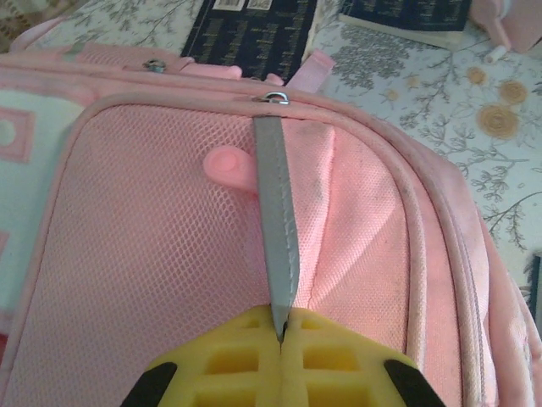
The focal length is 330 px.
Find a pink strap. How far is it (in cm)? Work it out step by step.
Pixel: (313, 72)
Opposite edges: (301, 67), (322, 82)
Size in pixels = sqrt((322 - 301)^2 + (82 - 67)^2) = 26 px
Actual size: about 2.6 cm
Depth = focal length * actual size / size in pixels = 330 * 2.6 / 26 = 33.0 cm
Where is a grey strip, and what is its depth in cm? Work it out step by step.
Pixel: (279, 229)
Opposite edges: (263, 230), (296, 227)
Size in pixels = sqrt((296 - 263)^2 + (230 - 227)^2) = 33 px
Actual size: about 1.0 cm
Depth = focal length * actual size / size in pixels = 330 * 1.0 / 33 = 10.0 cm
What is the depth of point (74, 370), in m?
0.118
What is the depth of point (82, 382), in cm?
11.6
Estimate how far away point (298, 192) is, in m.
0.119
